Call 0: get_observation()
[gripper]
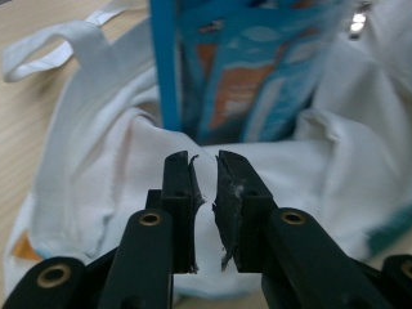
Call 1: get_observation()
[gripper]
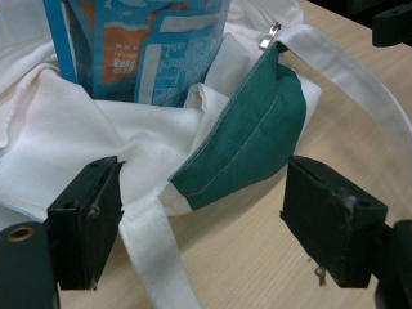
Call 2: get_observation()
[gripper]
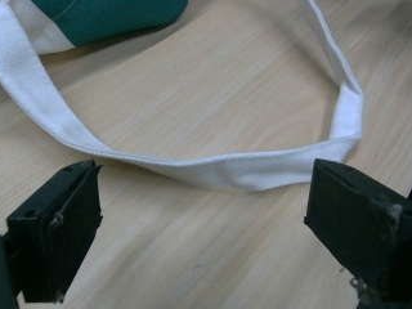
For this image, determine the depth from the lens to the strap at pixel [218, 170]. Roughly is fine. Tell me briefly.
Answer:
Maybe 14 cm.
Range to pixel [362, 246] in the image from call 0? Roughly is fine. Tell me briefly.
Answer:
17 cm.
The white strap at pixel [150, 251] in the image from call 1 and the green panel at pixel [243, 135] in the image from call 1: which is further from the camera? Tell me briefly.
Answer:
The more distant is the green panel.
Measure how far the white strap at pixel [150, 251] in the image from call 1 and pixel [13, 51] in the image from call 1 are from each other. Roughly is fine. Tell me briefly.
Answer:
18 cm or so.
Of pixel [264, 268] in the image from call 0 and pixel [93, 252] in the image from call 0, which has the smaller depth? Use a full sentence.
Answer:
Pixel [264, 268] in the image from call 0 is closer to the camera.
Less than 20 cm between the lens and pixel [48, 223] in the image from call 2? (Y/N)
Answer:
Y
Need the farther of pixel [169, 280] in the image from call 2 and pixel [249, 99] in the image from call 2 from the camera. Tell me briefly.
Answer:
Pixel [249, 99] in the image from call 2 is farther.
